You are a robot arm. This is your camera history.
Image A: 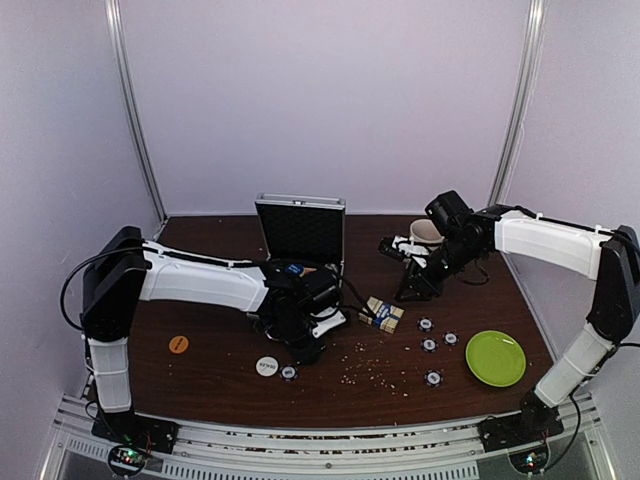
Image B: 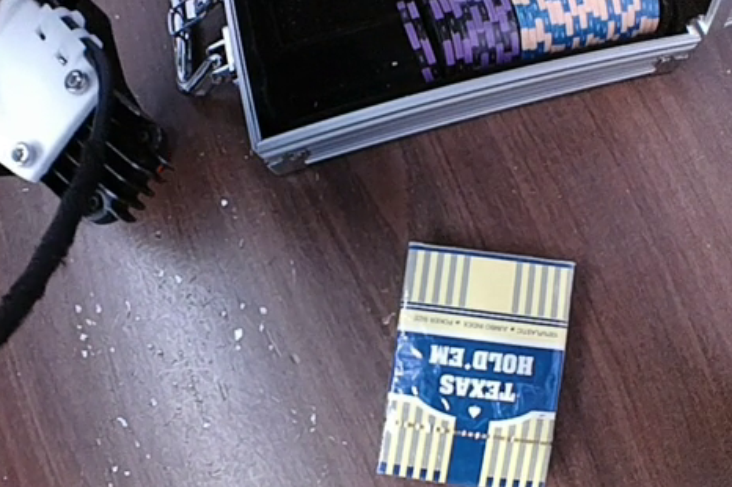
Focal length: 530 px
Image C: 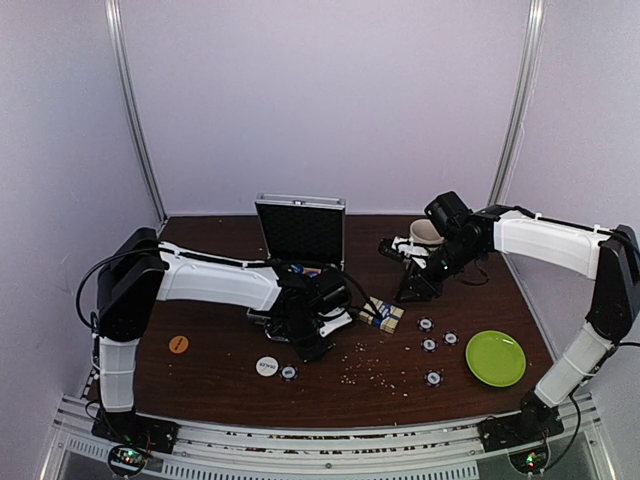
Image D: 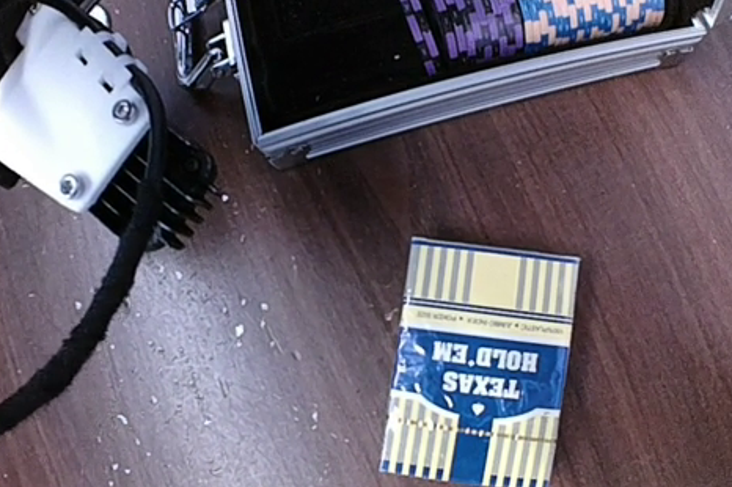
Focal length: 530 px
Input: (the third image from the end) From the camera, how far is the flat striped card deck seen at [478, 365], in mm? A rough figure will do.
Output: 194
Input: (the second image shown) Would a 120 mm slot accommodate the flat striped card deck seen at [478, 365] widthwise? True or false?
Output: True
